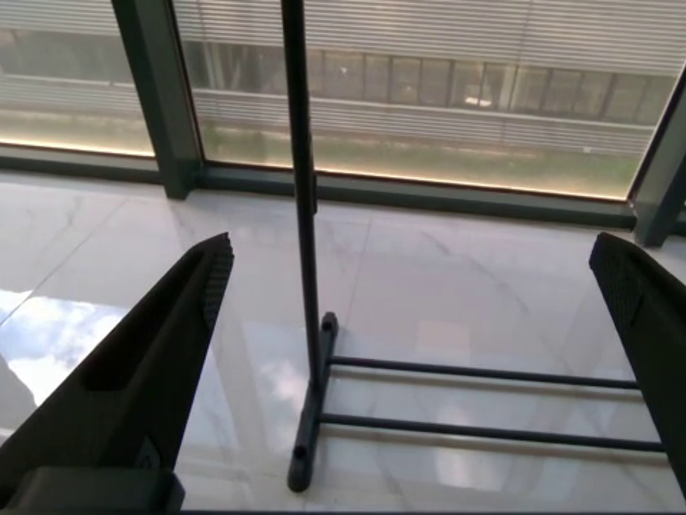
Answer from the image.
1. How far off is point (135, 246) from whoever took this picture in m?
1.37
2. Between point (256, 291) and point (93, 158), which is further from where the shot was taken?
point (93, 158)
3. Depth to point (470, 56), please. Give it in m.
1.27
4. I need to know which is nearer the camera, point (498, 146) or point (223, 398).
point (223, 398)
